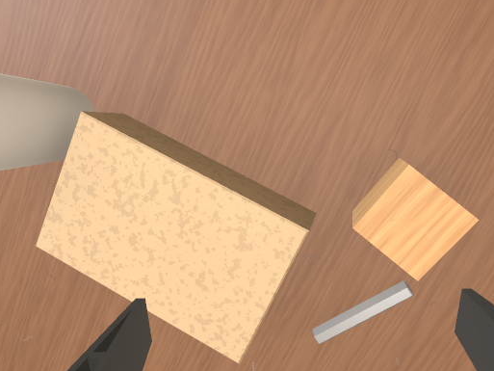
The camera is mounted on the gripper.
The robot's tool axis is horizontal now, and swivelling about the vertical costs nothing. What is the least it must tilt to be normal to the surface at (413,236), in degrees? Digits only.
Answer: 90
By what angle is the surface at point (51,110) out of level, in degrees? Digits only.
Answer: 88
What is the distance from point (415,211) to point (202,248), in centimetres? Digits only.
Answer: 8
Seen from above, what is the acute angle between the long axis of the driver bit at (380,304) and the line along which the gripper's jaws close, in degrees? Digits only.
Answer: 33
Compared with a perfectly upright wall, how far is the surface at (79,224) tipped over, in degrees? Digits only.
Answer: 90
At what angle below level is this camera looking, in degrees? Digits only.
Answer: 72
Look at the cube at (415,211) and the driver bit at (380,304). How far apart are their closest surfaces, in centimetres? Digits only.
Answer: 1
